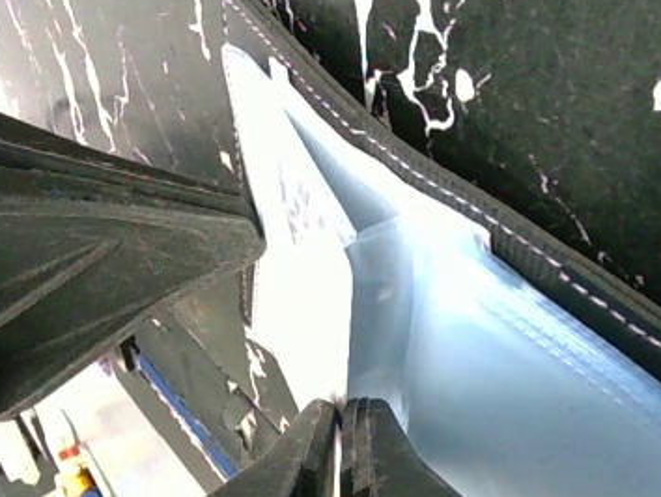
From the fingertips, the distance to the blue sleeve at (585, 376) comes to 5.9cm.
